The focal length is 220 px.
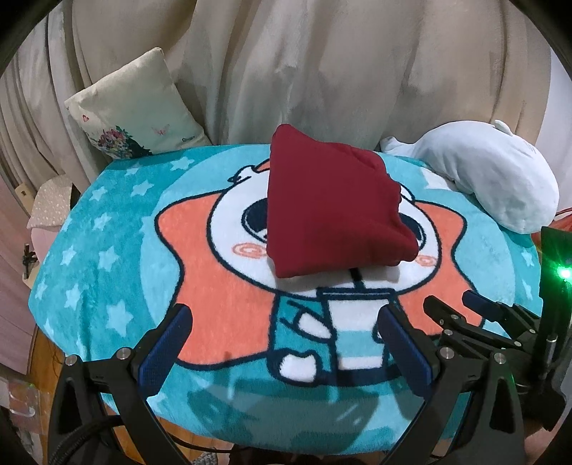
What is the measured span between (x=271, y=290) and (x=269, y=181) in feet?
0.464

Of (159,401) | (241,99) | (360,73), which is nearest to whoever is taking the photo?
(159,401)

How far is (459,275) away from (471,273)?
0.029m

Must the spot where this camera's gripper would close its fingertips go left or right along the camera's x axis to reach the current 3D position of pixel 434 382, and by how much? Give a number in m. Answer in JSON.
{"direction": "right", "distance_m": 0.055}

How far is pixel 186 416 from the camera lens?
0.525 feet

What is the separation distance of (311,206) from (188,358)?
0.723 feet

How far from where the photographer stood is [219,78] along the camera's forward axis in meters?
0.348

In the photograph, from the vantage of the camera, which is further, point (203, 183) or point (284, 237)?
point (203, 183)

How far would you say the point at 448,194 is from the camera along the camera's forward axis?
1.141ft

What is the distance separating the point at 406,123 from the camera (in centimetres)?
40.1

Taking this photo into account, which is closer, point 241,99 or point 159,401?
point 159,401

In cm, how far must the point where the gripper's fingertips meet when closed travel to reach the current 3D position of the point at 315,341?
11.8

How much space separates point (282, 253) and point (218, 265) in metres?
0.096

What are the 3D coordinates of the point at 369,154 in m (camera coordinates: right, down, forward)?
(0.139, -0.142, 0.326)

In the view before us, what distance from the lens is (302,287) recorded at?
0.839 feet

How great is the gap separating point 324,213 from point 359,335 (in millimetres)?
141

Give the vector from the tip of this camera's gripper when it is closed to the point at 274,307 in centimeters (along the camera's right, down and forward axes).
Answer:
(-1.2, 4.1, 11.1)

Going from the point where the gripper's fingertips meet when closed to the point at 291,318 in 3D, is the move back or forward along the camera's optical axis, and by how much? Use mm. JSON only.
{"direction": "forward", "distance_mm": 103}

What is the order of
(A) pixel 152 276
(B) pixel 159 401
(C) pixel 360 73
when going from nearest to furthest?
1. (B) pixel 159 401
2. (A) pixel 152 276
3. (C) pixel 360 73

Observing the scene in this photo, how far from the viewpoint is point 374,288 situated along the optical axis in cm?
25.0

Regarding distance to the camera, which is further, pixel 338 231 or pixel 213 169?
pixel 213 169

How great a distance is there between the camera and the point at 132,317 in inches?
8.94

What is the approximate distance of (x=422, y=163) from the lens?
0.404 metres

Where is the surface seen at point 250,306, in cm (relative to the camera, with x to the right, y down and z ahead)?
(-4.0, 7.6, 24.2)

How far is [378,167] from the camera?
0.983ft

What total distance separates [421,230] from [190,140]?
51.9 centimetres

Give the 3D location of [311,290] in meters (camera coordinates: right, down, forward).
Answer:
(0.031, 0.060, 0.253)
